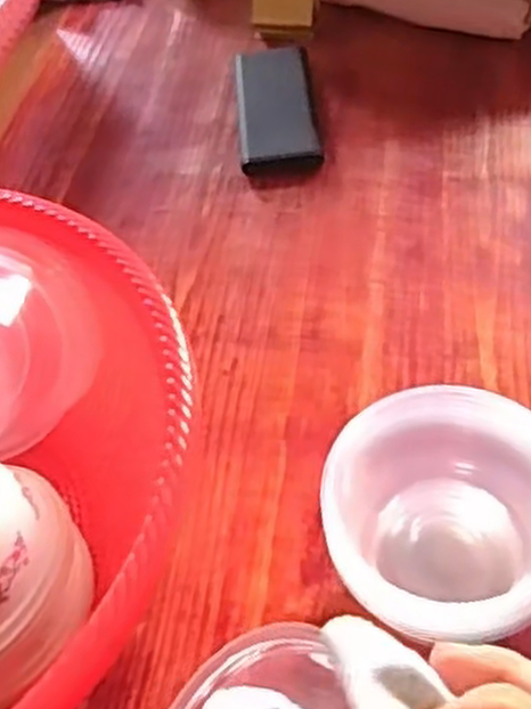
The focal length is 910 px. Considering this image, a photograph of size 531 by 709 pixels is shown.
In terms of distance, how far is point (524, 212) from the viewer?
0.637 m

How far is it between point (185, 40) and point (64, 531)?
51.3 cm

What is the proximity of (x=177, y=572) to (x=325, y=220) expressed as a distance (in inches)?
10.93

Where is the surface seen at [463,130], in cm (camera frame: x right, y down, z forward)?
(15.5, -17.5, 69.5)

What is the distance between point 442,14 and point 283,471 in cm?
44.3

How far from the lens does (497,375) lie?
556 mm

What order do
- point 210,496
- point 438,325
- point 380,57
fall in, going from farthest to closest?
point 380,57, point 438,325, point 210,496

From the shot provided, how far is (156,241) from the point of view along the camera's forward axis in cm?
65.5

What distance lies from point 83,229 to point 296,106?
0.275m

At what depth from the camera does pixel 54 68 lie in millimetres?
808

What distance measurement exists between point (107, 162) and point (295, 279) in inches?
7.97

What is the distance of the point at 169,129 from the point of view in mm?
736

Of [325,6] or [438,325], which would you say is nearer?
[438,325]

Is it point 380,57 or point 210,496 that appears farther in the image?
point 380,57

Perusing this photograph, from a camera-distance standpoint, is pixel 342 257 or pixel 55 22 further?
pixel 55 22

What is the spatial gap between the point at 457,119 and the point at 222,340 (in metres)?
0.278

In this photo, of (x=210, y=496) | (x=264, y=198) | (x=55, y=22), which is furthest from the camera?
(x=55, y=22)

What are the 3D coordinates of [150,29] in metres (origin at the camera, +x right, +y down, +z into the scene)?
(-0.108, -0.306, 0.834)

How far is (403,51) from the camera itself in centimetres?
75.4

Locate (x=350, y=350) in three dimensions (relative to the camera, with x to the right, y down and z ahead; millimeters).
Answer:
(54, -3, 580)

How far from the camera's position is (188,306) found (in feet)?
2.005

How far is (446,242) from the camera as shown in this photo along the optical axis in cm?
62.5

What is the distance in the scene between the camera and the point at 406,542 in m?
0.492
